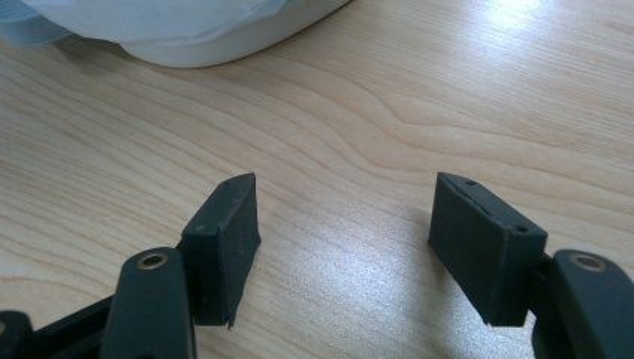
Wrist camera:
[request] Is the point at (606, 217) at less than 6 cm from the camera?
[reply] No.
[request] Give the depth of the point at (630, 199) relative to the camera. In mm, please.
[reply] I'd estimate 113 mm.
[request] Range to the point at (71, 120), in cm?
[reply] 13.4 cm.
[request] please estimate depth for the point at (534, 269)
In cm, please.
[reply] It's 6.4 cm away.
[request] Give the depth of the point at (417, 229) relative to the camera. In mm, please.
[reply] That's 108 mm.
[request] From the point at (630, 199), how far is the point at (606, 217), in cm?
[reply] That's roughly 1.3 cm.
